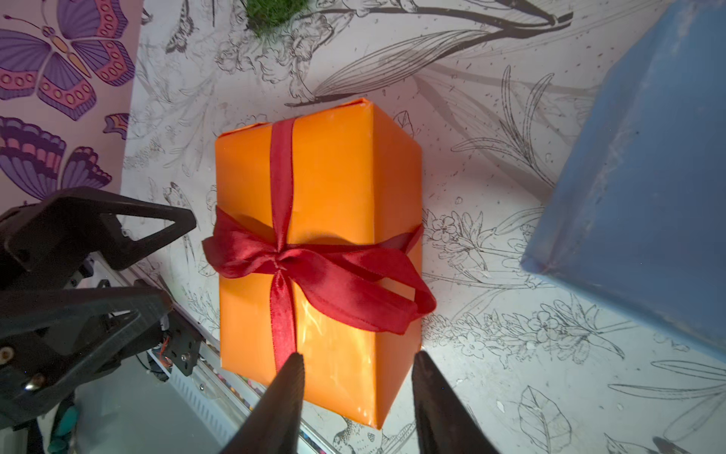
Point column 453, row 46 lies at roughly 0.224 m from the camera.
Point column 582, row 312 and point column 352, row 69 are 0.286 m apart.
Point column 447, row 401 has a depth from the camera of 0.070 m.
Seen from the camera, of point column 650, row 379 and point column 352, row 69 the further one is point column 352, row 69.
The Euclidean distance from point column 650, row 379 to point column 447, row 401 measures 0.208 m.
